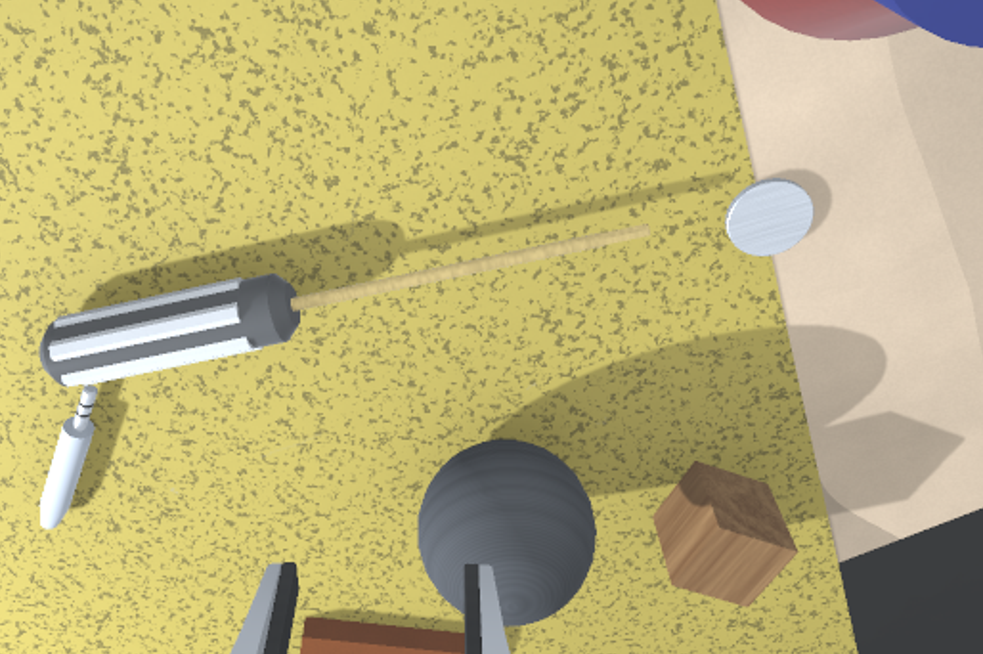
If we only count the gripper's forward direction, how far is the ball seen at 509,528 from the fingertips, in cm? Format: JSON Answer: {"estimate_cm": 4.2}
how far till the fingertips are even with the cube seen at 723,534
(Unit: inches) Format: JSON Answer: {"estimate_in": 2.2}
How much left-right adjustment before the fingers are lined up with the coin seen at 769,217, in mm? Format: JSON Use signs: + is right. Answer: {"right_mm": 83}
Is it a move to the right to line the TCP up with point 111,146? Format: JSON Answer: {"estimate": false}
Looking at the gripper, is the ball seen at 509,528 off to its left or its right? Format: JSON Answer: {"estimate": "right"}
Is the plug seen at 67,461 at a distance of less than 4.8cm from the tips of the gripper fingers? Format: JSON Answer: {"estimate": false}
